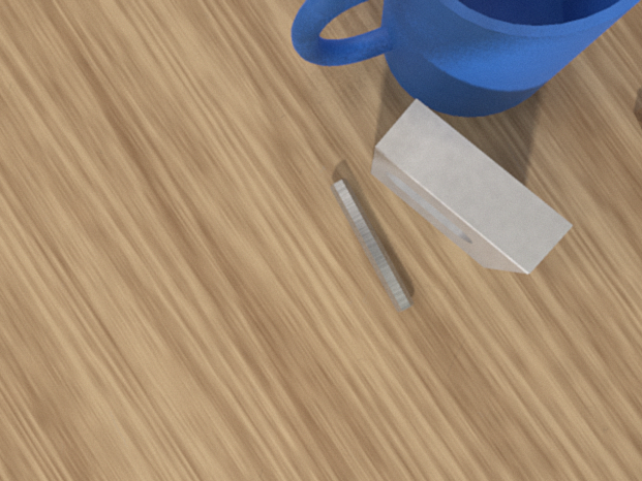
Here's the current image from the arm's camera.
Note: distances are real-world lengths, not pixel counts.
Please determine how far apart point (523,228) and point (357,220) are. 76 millimetres
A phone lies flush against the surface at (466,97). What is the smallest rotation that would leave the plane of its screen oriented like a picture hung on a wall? 0 degrees
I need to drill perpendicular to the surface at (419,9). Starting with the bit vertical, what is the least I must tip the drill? 90 degrees
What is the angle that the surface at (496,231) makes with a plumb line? 90 degrees
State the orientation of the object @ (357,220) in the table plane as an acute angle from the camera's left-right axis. 62 degrees
